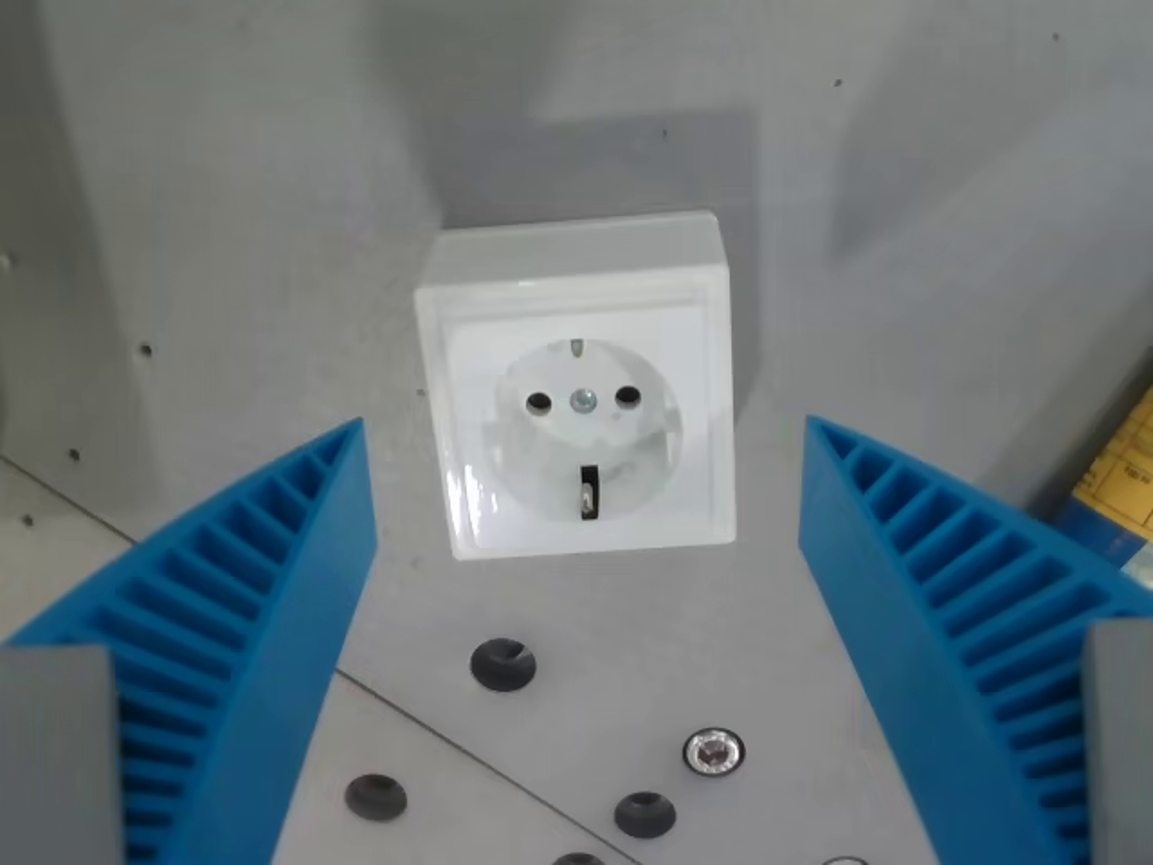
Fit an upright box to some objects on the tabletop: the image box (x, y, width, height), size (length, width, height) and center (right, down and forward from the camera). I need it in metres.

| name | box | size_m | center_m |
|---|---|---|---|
| white power socket | [416, 213, 319, 346] | [0.060, 0.060, 0.050] | [0.002, -0.013, 0.240] |

